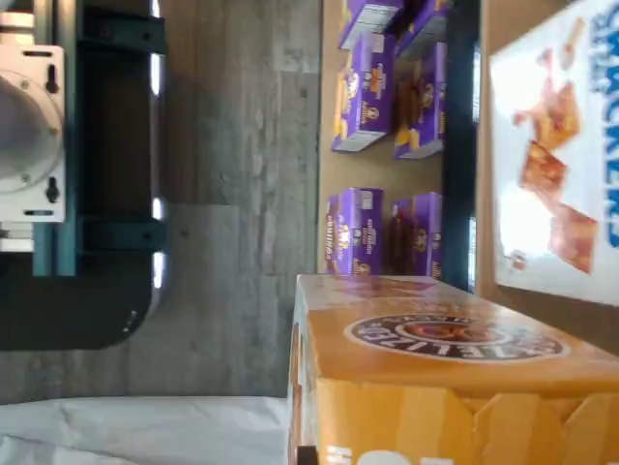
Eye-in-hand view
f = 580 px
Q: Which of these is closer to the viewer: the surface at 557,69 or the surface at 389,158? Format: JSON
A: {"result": "surface at 557,69"}
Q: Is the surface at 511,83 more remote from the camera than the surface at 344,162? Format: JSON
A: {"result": false}
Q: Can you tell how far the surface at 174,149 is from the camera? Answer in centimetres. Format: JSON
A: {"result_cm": 104.7}
